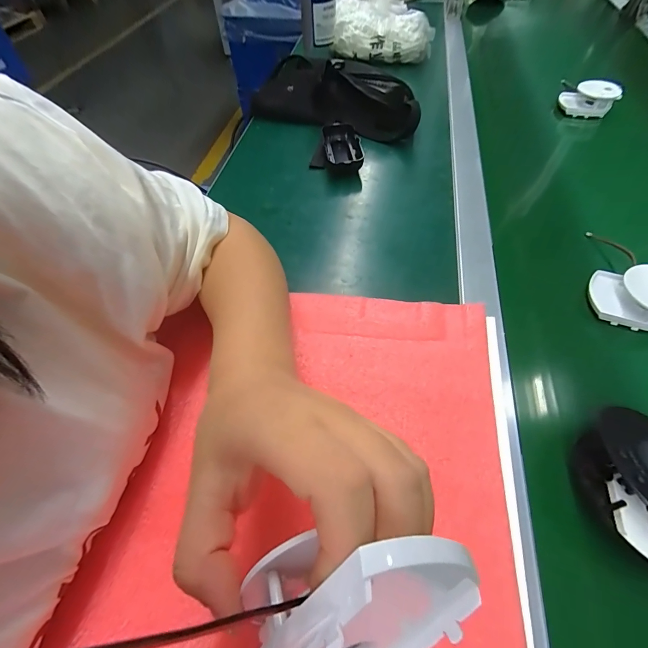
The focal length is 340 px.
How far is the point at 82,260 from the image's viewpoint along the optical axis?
0.606 ft

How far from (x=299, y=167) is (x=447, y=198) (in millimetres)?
229

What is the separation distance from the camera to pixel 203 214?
27.2 cm

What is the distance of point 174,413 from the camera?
0.29 metres

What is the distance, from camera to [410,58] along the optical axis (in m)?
0.72

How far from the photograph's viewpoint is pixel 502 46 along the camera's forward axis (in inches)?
41.25

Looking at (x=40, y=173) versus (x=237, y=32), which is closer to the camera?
(x=40, y=173)

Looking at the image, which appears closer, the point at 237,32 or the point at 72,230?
the point at 72,230

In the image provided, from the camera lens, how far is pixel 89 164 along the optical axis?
0.641 feet

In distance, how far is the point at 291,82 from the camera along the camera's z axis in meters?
0.62

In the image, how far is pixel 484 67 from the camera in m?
1.12

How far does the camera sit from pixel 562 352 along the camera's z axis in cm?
92.8

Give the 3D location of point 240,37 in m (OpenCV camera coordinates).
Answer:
(-0.405, -1.380, 1.615)

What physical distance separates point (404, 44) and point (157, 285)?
785 millimetres

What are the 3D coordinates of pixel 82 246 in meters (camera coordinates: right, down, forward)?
(-0.132, -0.042, 0.184)

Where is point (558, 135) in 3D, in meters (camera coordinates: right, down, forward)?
(0.420, -0.338, 0.602)

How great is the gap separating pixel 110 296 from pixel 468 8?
52.74 inches

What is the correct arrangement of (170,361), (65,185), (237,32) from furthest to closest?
1. (237,32)
2. (170,361)
3. (65,185)

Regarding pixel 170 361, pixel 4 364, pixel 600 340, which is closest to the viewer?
pixel 4 364

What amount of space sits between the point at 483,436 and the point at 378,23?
85.9 centimetres

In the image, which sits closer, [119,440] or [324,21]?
[119,440]

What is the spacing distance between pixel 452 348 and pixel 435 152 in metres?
0.38

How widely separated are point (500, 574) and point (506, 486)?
5.5 cm
